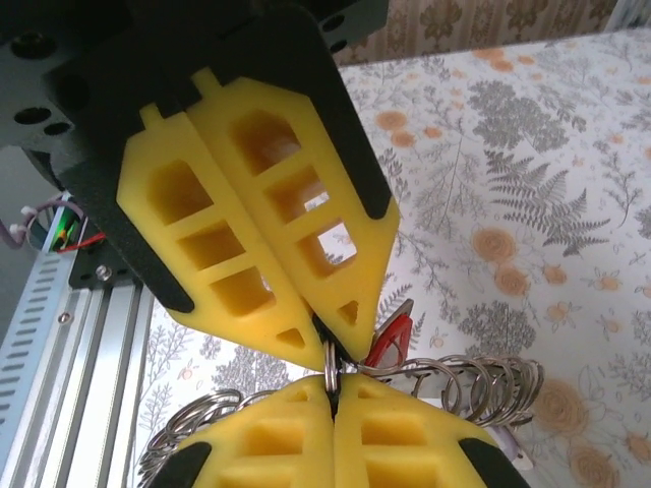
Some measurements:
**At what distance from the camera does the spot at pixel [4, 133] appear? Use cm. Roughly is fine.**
Roughly 8 cm from the viewpoint.

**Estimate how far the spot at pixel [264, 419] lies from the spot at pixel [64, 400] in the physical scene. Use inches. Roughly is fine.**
Best guess: 13 in.

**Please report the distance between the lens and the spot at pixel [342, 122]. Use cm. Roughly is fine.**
7 cm or so.

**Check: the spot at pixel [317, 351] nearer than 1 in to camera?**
No

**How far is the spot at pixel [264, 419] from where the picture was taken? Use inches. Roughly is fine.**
The spot at pixel [264, 419] sits about 3 in away.

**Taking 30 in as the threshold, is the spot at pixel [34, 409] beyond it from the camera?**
No

